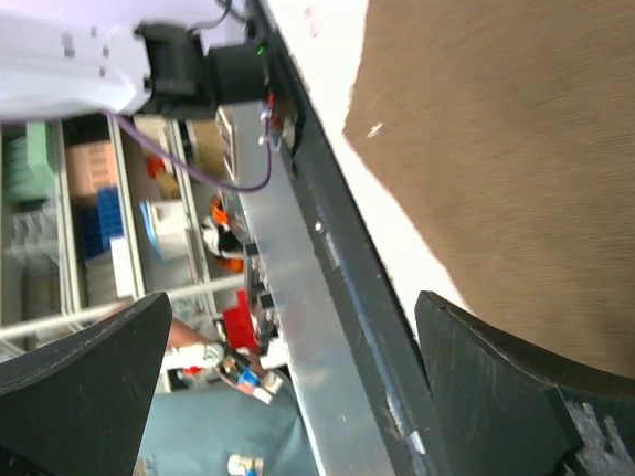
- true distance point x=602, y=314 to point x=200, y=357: 0.705m
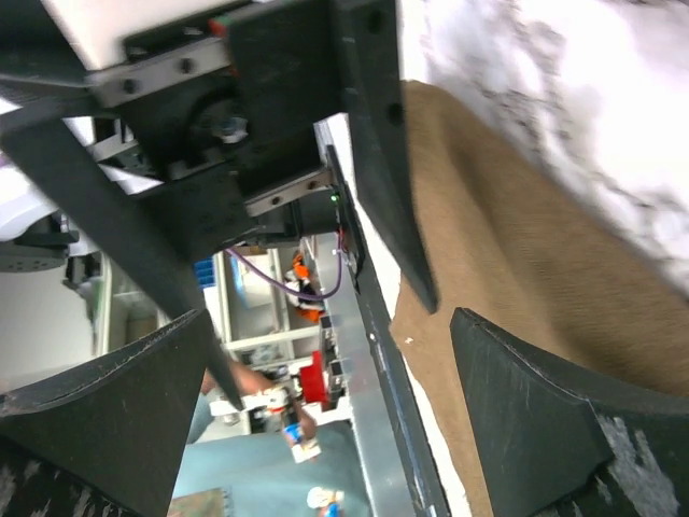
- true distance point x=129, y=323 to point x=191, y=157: 2.558m
